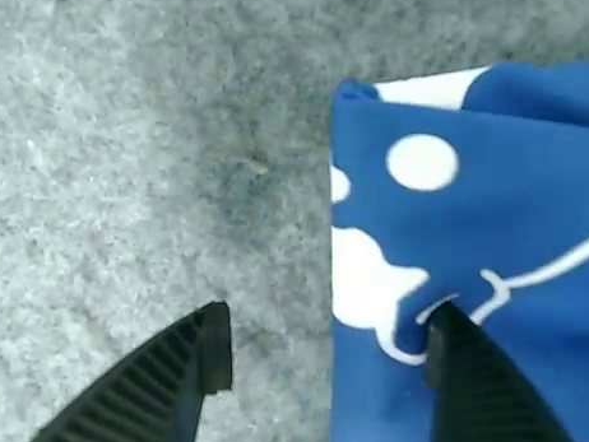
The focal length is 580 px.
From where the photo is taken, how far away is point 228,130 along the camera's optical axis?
0.153m

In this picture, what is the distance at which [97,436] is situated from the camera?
0.089 metres

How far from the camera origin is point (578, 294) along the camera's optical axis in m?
0.138

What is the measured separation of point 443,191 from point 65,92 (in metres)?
0.098

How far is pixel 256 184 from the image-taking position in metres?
0.159

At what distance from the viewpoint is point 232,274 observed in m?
0.167

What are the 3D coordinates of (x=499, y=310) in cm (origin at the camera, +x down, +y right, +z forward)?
(2.1, 4.7, 13.8)

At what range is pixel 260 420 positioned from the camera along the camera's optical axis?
185 mm

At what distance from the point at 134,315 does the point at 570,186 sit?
119 millimetres

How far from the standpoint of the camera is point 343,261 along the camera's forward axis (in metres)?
0.138

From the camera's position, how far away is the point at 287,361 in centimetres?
17.9

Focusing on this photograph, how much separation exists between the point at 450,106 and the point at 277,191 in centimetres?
5.0

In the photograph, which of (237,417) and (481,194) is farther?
(237,417)

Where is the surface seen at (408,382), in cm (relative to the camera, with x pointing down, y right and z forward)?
(3.8, 2.7, 13.9)

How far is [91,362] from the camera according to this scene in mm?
171

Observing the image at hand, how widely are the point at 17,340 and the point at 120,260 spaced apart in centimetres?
4.0

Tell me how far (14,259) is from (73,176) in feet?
0.099

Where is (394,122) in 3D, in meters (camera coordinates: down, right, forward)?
(-0.022, 0.023, 0.134)

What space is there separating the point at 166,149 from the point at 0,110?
4.4 cm
